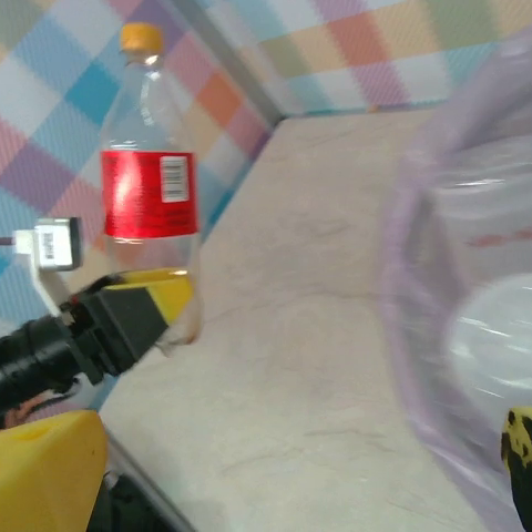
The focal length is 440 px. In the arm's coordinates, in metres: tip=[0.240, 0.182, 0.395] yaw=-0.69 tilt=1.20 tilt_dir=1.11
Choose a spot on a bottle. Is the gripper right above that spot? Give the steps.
Bottle: pixel (149, 161)
Going straight down, the gripper lands: below the image
Offset right in the image ≈ -0.143 m
Offset up in the image ≈ 0.222 m
Image right, in the arm's axes = (cos(yaw), sin(yaw)) = (cos(-0.69), sin(-0.69)) = (0.771, -0.637)
Image up, in the arm's axes = (-sin(yaw), cos(yaw)) = (0.637, 0.771)
Move = offset right · image right + offset up · image up = -0.143 · (0.771, -0.637) + 0.222 · (0.637, 0.771) = (0.031, 0.262) m
Goal = tip + move = (0.240, 0.182) + (0.031, 0.262) = (0.271, 0.444) m
Distance to move = √(0.031² + 0.262²) = 0.264 m
Lined up (within 0.02 m)? 0.264 ≥ 0.02, so no
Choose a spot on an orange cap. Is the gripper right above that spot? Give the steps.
Orange cap: pixel (139, 36)
Going straight down, the gripper lands: below the image
Offset right in the image ≈ -0.118 m
Offset up in the image ≈ 0.289 m
Image right, in the arm's axes = (cos(yaw), sin(yaw)) = (cos(-0.69), sin(-0.69)) = (0.771, -0.637)
Image up, in the arm's axes = (-sin(yaw), cos(yaw)) = (0.637, 0.771)
Move = offset right · image right + offset up · image up = -0.118 · (0.771, -0.637) + 0.289 · (0.637, 0.771) = (0.093, 0.298) m
Goal = tip + move = (0.240, 0.182) + (0.093, 0.298) = (0.333, 0.480) m
Distance to move = √(0.093² + 0.298²) = 0.312 m
Lined up (within 0.02 m)? 0.312 ≥ 0.02, so no
